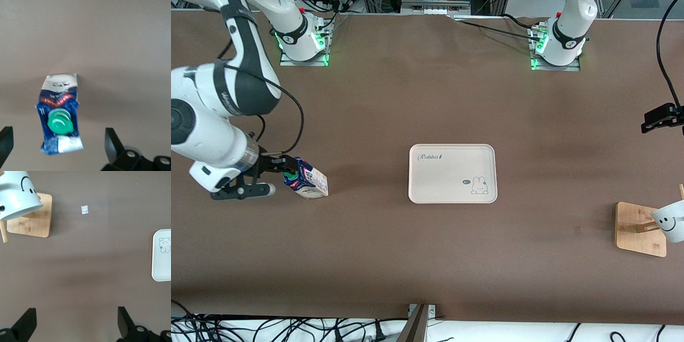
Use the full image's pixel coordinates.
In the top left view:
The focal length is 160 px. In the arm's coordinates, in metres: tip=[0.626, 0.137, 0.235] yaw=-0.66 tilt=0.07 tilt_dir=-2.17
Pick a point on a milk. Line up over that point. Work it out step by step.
Milk: pixel (60, 114)
Where the gripper would land: (62, 108)
Offset right in the picture ≈ -0.004 m
Offset up in the picture ≈ -0.006 m
Picture right, in the arm's axes = (cos(yaw), sin(yaw)) = (cos(-0.66), sin(-0.66)) = (0.790, -0.613)
Picture up, in the arm's axes = (-sin(yaw), cos(yaw)) = (0.613, 0.790)
Move = offset right × picture right + offset up × picture up = -0.004 × (0.790, -0.613) + (-0.006) × (0.613, 0.790) = (-0.007, -0.002) m
Target = tip + move = (0.626, 0.137) + (-0.007, -0.002) = (0.619, 0.135) m
Length of the move = √((-0.007)² + (-0.002)²) = 0.007 m
Lined up before moving (within 0.02 m)? 0.007 < 0.02, so yes
